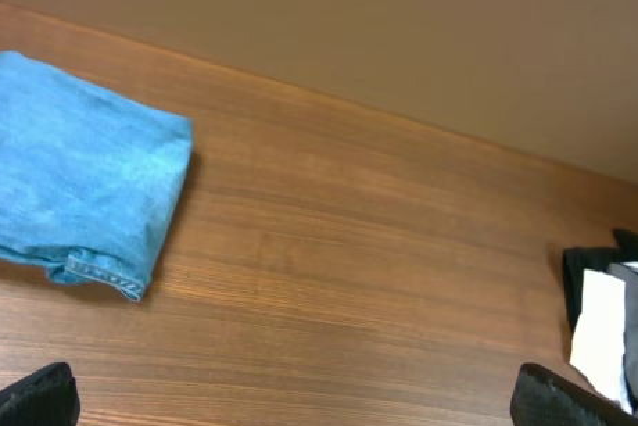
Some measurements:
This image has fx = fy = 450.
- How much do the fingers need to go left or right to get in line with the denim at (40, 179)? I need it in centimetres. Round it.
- 25cm left
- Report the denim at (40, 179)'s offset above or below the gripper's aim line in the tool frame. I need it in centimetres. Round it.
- 8cm down
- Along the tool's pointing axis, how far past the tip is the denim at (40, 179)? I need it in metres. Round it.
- 0.34m
